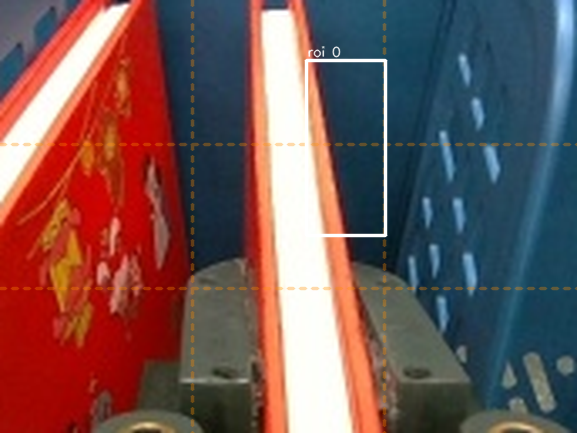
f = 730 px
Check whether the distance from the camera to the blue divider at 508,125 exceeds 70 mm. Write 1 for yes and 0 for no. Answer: 1
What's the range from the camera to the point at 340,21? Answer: 179 mm
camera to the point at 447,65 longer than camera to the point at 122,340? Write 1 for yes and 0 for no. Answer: 1
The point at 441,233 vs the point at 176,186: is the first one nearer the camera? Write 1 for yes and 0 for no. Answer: 1
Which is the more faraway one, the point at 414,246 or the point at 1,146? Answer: The point at 414,246
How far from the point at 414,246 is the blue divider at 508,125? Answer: 74 mm
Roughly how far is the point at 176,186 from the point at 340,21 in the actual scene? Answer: 59 mm
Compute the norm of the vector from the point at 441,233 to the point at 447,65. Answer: 42 mm
